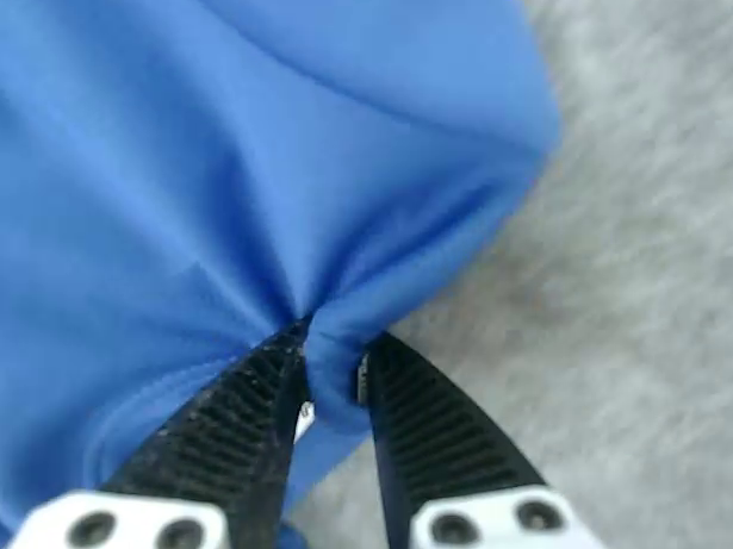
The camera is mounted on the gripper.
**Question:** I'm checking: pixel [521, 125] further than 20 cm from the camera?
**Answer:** no

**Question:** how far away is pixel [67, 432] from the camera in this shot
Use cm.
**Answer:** approximately 14.2 cm

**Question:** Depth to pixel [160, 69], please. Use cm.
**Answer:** approximately 8.8 cm

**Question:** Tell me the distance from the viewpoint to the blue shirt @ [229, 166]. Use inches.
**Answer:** approximately 3.9 in

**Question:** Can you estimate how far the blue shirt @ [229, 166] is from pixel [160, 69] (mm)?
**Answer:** approximately 19 mm

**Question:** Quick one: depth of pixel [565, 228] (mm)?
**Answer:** approximately 102 mm

